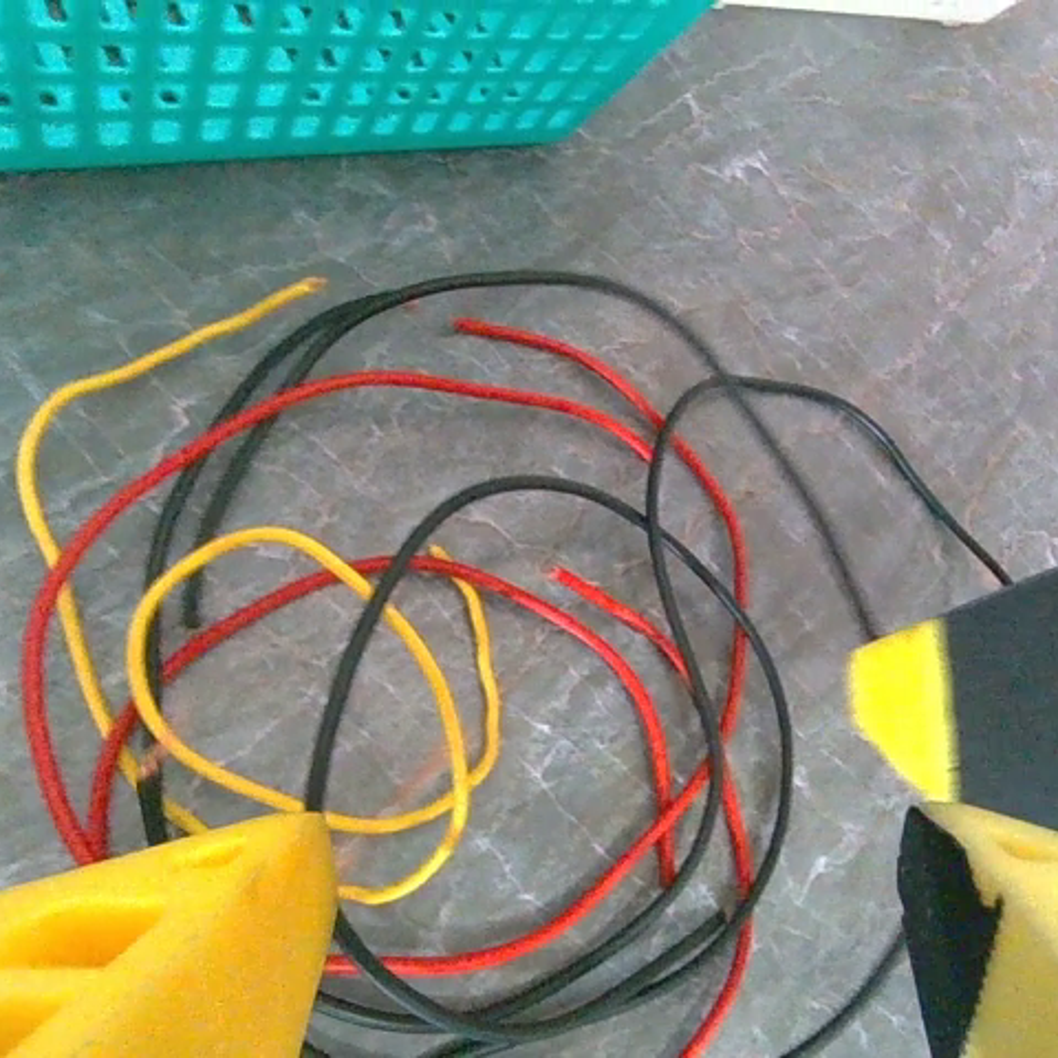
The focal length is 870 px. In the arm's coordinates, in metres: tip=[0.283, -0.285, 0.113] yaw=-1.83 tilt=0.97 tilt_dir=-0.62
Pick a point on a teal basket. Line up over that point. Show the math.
Teal basket: at (18, 82)
Spot straight below the gripper: (407, 887)
Error right in the image ~ -0.093 m
Error up in the image ~ 0.138 m
Image right, in the arm's axes = (cos(yaw), sin(yaw)) = (cos(-1.83), sin(-1.83)) = (-0.256, -0.967)
Image up, in the arm's axes = (-sin(yaw), cos(yaw)) = (0.967, -0.256)
Move = error right * image right + error up * image up = -0.093 * (-0.256, -0.967) + 0.138 * (0.967, -0.256) = (0.157, 0.055) m
Goal = tip + move = (0.283, -0.285) + (0.157, 0.055) = (0.440, -0.230) m
Length of the move = sqrt(0.157**2 + 0.055**2) = 0.166 m
Lined up already (within 0.02 m)? 0.166 >= 0.02, so no
